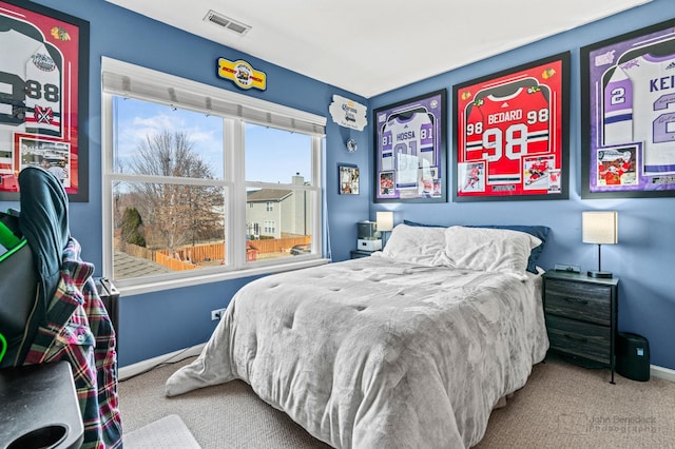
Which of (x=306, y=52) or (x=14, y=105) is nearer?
(x=14, y=105)

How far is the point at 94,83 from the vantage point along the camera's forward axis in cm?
225

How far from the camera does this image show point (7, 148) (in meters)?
1.96

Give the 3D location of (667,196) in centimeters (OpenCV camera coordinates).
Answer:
(229, -19, 228)

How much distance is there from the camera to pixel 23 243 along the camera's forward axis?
0.77 metres

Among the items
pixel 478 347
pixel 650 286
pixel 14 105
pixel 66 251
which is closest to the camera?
pixel 66 251

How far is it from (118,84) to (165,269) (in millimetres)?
1404

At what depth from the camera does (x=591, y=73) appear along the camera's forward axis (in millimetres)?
2588

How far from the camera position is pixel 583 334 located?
91.6 inches

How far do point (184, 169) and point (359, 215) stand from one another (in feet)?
6.97

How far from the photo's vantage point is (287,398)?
1681mm

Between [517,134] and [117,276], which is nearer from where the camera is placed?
[117,276]

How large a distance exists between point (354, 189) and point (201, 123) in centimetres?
190

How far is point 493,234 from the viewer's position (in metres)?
2.73

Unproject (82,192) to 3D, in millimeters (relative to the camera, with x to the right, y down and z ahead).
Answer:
(-1712, -216, 2213)

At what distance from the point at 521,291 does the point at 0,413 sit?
246 centimetres

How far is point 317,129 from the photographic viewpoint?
3619 millimetres

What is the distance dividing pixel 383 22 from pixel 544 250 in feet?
7.60

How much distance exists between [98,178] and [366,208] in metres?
2.83

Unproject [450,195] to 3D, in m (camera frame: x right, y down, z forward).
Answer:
(1.20, -0.31, 3.48)

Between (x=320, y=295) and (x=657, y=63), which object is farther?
(x=657, y=63)

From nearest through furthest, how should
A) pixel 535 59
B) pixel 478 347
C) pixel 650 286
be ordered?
pixel 478 347 < pixel 650 286 < pixel 535 59

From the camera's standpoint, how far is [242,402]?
6.59 feet
